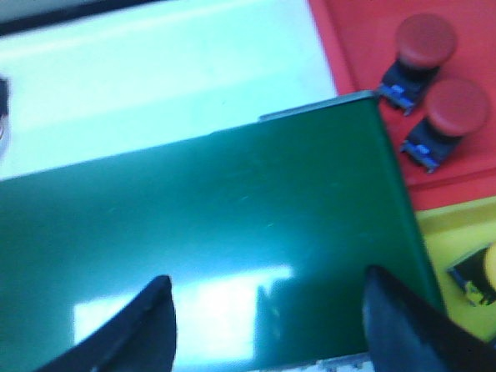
Does the red button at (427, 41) have to shift right or left so it's in the horizontal middle of the photo? Answer: left
Quick check: is the end effector to the left of the yellow tray at (456, 229)? Write 1 for yes and 0 for no. Answer: 1
Which sideways direction is toward the red tray at (492, 163) for the gripper, left or right? Answer: right
